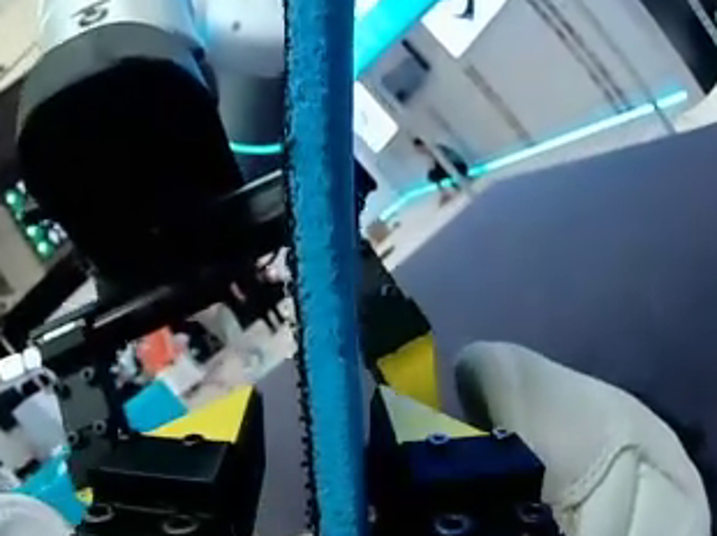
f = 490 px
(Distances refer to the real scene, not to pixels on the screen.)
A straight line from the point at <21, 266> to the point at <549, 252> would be 7.48 m long.
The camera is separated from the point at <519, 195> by 0.73 m.
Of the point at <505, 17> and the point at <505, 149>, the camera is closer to the point at <505, 17>.
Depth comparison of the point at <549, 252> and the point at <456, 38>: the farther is the point at <456, 38>.
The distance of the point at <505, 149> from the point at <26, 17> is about 6.06 m.
